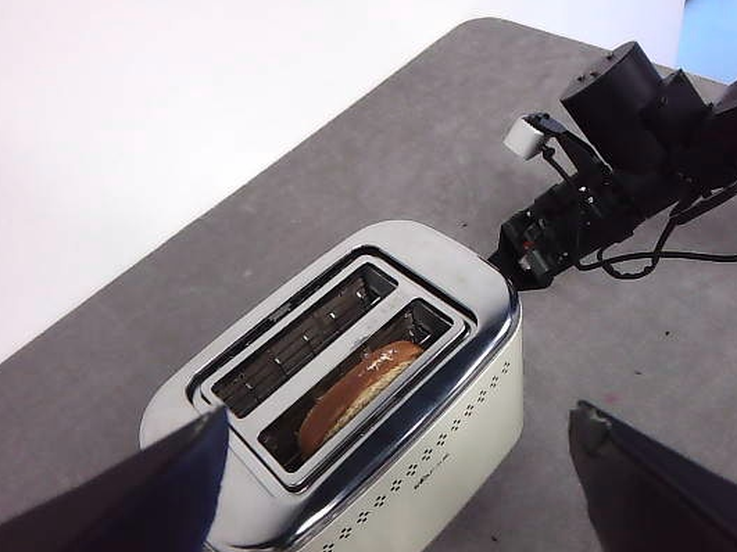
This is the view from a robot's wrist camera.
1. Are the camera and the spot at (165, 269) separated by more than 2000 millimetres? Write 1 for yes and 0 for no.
0
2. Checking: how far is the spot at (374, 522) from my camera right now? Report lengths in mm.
382 millimetres
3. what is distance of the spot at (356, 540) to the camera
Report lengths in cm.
37.9 centimetres
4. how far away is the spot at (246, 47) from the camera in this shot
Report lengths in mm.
760 millimetres
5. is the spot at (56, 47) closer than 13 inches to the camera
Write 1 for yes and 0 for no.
0
